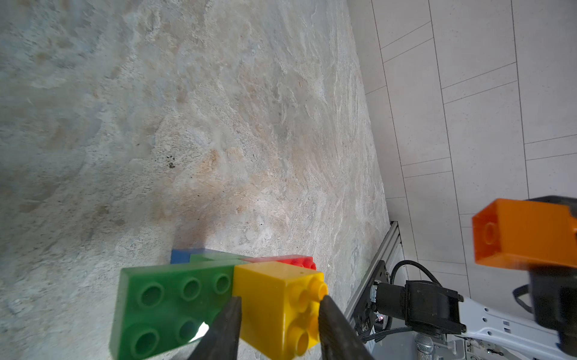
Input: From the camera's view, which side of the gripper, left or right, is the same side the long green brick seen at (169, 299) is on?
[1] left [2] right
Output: [1] left
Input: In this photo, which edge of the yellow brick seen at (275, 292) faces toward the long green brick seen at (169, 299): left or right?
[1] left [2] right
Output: [1] left
